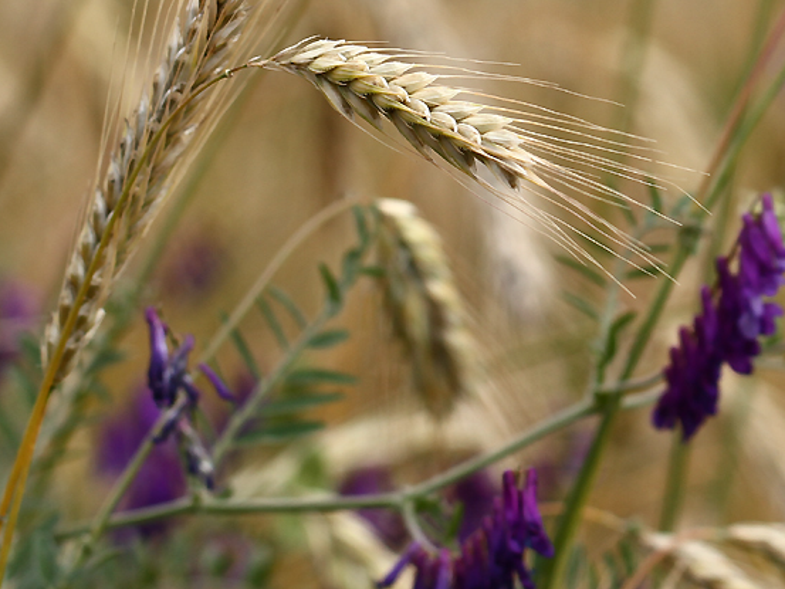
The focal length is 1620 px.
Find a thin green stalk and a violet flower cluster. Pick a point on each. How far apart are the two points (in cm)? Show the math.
Thin green stalk: pixel (347, 503), depth ~ 30.1 cm
Violet flower cluster: pixel (726, 322), depth ~ 28.6 cm
Offset across the image ~ 7.7 cm
Depth offset = 30.1 - 28.6 = 1.5 cm
Straight-line distance = sqrt(offset across the image**2 + depth offset**2) = sqrt(7.7**2 + 1.5**2) = 7.8 cm
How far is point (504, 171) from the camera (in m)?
0.25
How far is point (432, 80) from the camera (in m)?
0.26
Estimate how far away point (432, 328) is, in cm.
33.0
